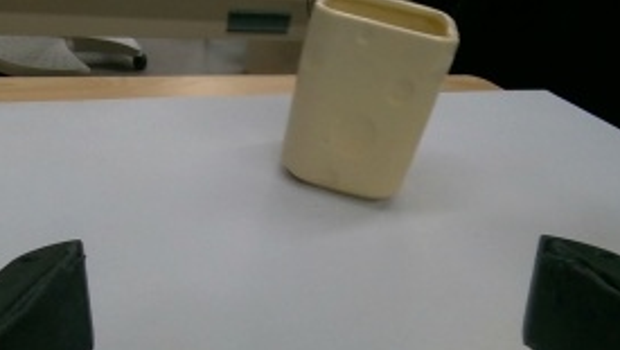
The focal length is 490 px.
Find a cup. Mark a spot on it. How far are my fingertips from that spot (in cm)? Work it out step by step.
Where the fingertips would meet: at (299, 258), depth ≈ 11.2 cm
Cup: at (379, 50), depth ≈ 26.0 cm
Ahead = object depth - fingertip depth = 26.0 - 11.2 = 14.8 cm
Right of the fingertips ≈ 5.7 cm
Down from the fingertips ≈ -10.2 cm
Distance = √(ahead² + right² + down²) = √(14.8² + 5.7² + (-10.2)²) = 18.9 cm
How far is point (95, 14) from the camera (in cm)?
130.5
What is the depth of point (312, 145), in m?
0.301
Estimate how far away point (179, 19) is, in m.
1.404
